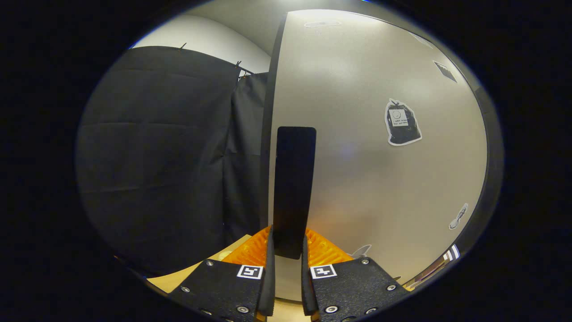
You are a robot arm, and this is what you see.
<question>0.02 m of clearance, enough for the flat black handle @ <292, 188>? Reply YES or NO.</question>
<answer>NO.</answer>
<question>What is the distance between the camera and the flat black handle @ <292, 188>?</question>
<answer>4.6 in, roughly.</answer>
